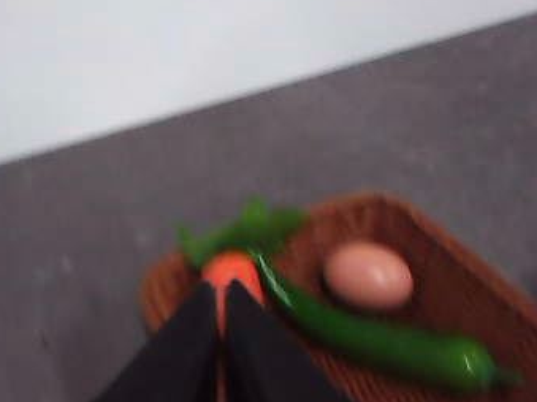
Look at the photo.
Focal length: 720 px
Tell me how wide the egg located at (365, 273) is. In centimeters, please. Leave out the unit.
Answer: 5.8
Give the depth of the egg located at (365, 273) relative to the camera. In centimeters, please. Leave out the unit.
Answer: 47.8
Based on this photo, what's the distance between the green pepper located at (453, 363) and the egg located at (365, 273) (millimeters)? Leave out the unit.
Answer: 87
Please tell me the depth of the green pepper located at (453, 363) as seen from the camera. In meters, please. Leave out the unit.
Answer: 0.407
